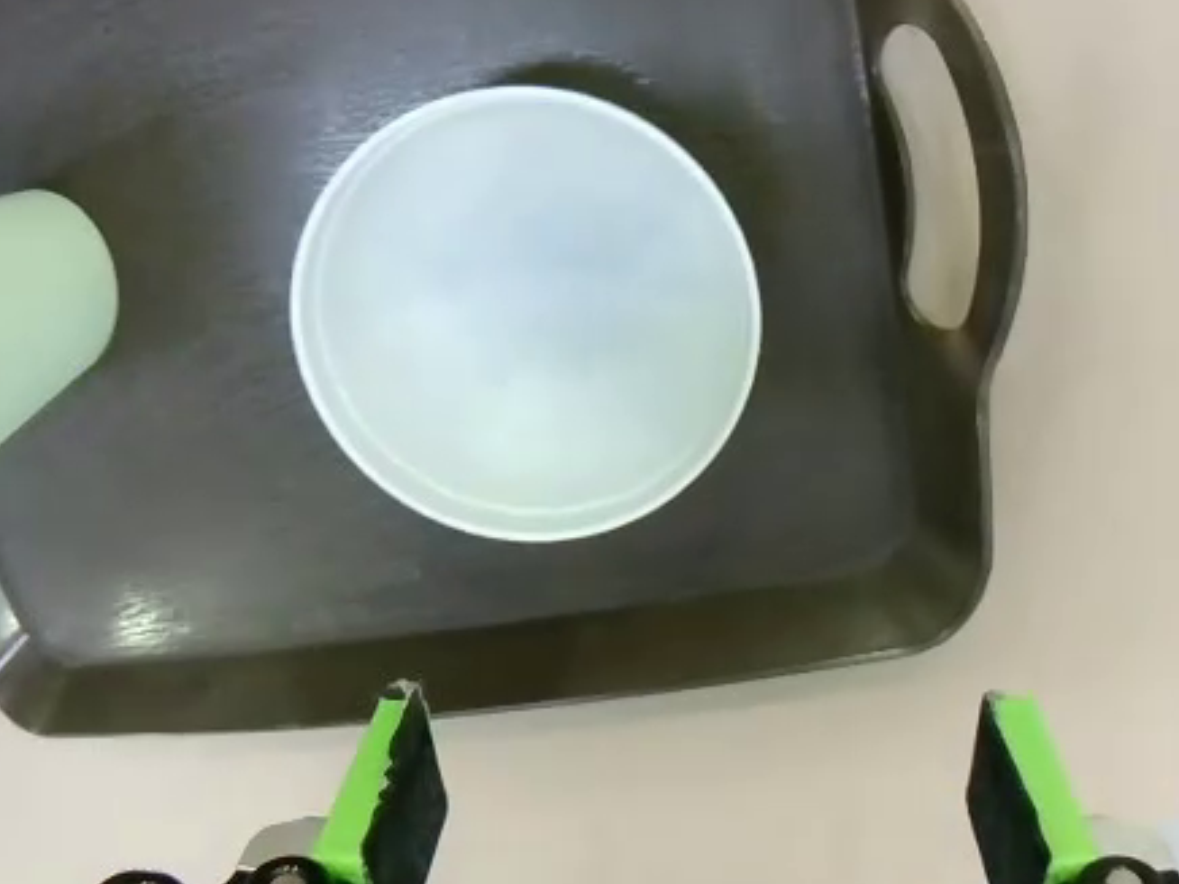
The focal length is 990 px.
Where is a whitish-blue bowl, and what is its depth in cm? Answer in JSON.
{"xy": [525, 312], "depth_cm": 27.4}
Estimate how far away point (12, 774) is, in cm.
38.5
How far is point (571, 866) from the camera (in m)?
0.387
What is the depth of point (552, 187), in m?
0.262
